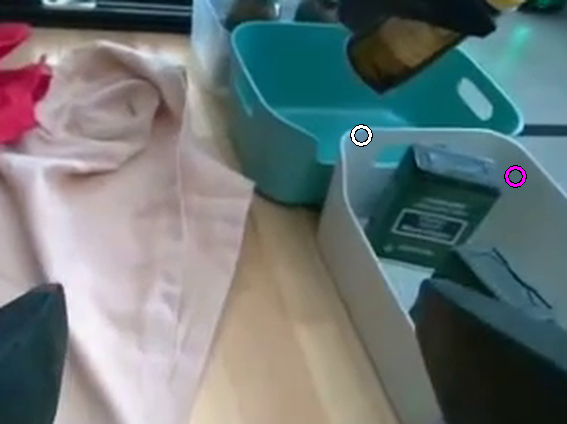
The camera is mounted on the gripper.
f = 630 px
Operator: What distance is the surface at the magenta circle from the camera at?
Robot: 46.6 centimetres
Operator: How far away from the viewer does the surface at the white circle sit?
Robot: 42.2 centimetres
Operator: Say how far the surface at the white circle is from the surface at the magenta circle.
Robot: 11.9 centimetres
